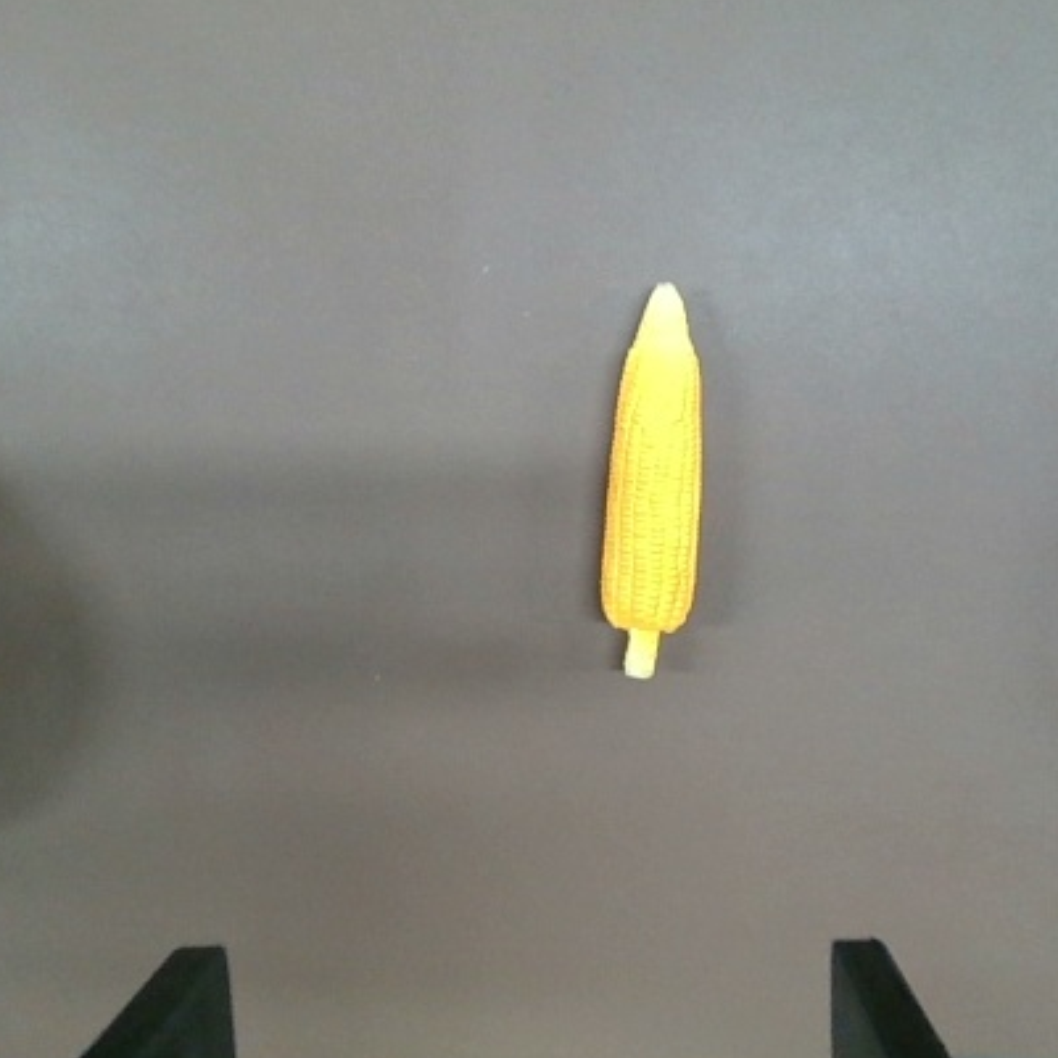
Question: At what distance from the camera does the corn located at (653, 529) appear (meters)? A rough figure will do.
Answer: About 0.53 meters

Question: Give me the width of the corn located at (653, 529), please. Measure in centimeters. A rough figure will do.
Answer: About 5 centimeters

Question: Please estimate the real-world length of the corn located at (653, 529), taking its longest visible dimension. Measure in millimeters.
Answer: About 209 millimeters

